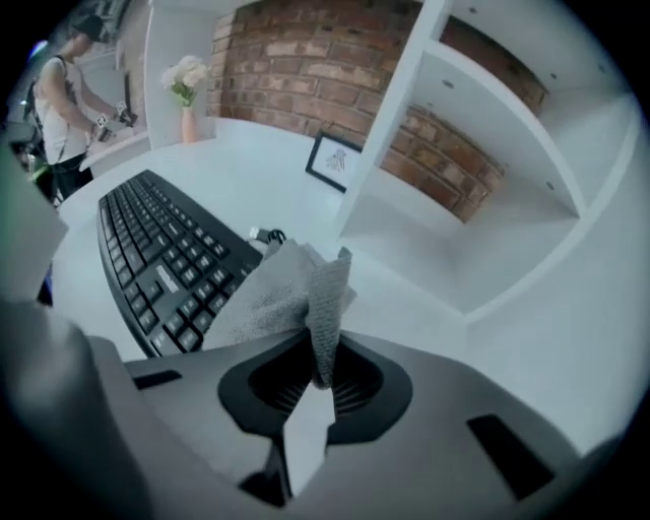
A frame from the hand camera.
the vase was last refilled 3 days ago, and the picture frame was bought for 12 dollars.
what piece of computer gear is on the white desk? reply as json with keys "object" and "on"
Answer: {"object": "black keyboard", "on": "white desk"}
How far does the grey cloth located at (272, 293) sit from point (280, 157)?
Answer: 43.8 centimeters
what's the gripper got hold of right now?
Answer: a grey cloth
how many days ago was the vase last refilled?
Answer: 3 days ago
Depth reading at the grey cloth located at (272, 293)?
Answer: 12.3 centimeters
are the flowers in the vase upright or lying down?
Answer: The flowers are standing upright in the vase.
